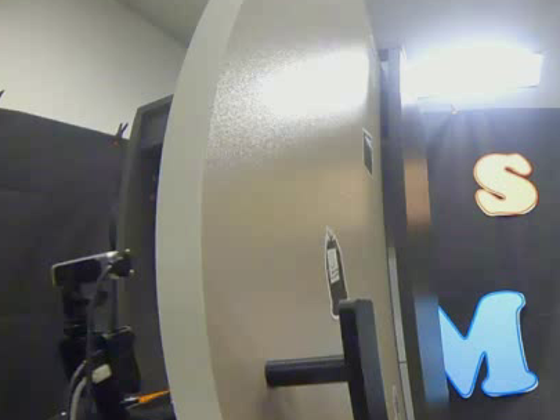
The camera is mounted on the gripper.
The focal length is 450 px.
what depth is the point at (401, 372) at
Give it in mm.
~390 mm

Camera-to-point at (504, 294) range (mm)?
~909 mm

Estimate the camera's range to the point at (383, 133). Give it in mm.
~455 mm

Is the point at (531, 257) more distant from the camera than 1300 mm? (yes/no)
No

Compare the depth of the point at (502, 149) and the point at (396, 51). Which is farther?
The point at (502, 149)

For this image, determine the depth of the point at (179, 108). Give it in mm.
~125 mm

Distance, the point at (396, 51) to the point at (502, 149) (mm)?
~850 mm

